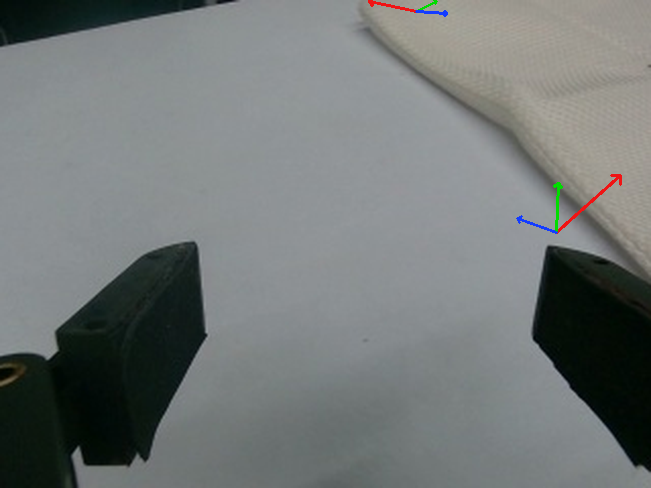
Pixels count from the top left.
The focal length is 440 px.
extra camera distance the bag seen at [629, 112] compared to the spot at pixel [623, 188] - 3.6 centimeters
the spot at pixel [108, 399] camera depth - 6.6 centimeters
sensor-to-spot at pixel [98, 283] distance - 18.1 centimeters
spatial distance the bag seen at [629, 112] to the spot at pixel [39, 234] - 31.0 centimeters
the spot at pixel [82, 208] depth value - 21.0 centimeters
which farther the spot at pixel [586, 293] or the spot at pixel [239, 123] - the spot at pixel [239, 123]
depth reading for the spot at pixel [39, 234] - 20.0 centimeters
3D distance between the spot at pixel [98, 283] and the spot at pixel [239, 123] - 11.9 centimeters
